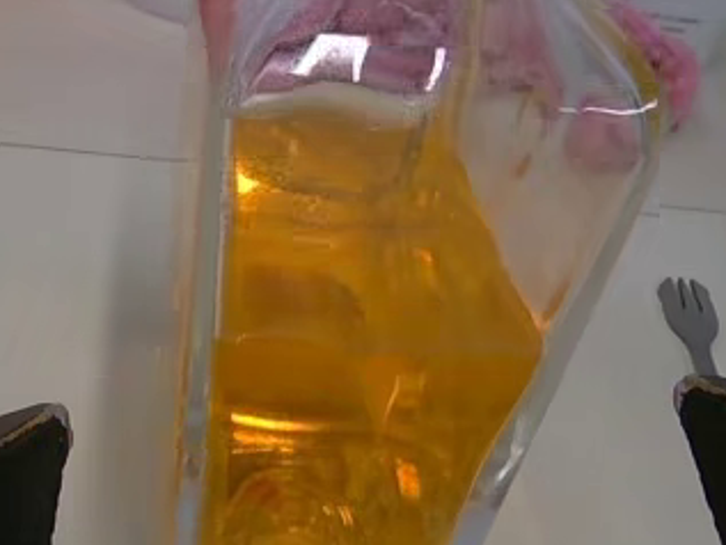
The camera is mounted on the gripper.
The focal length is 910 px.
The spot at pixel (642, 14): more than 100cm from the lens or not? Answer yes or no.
no
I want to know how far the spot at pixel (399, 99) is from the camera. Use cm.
11.3cm
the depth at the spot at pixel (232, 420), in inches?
4.9in
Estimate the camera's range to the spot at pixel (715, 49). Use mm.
483mm
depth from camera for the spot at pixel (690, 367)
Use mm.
247mm
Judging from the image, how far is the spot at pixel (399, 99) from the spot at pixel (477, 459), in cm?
5.4cm
